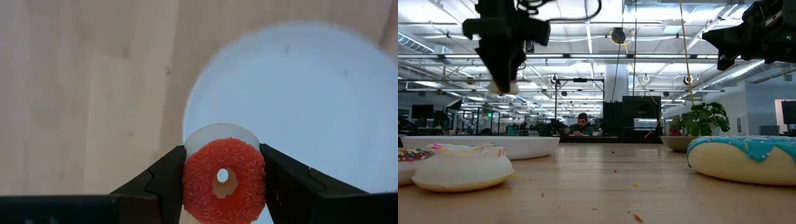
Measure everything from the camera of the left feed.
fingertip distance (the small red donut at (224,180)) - 2.2 cm
